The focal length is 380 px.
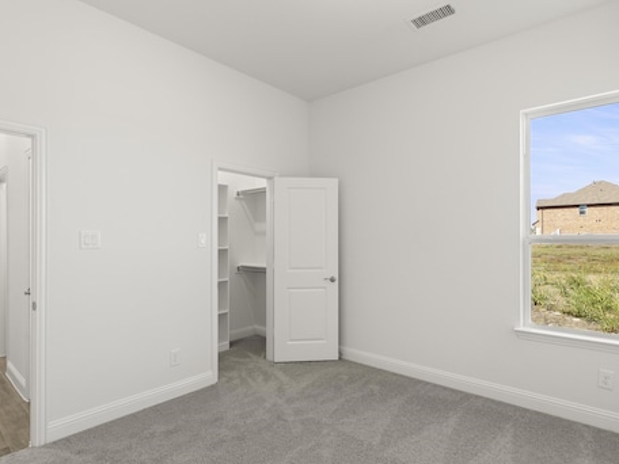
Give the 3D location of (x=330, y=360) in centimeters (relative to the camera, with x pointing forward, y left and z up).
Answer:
(408, -23, -138)

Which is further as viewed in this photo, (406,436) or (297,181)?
(297,181)

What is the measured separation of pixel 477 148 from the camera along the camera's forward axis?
10.6 feet

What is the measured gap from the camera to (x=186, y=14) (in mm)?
2845

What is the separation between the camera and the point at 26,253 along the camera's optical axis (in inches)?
129

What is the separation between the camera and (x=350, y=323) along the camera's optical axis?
13.6 ft

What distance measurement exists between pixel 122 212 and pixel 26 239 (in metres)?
1.12

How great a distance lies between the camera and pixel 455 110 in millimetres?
3375

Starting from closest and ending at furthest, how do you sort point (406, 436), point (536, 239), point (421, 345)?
point (406, 436), point (536, 239), point (421, 345)

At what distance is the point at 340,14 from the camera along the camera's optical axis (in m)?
2.82

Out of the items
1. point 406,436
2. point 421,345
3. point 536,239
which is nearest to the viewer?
point 406,436

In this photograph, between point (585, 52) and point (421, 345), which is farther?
point (421, 345)

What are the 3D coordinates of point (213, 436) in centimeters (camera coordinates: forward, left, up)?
(252, 63, -136)

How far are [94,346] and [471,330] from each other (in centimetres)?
295

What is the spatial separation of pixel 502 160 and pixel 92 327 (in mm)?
3359

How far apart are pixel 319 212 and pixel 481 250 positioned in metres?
1.67

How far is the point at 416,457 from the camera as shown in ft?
7.42

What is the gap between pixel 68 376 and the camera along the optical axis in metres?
2.57

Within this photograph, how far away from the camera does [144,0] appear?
2.69 metres

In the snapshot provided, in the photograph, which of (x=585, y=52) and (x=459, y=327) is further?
(x=459, y=327)

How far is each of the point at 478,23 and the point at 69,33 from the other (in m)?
2.93

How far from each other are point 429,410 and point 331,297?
154cm

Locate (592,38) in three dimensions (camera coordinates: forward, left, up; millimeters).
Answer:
(2698, -1999, 1361)
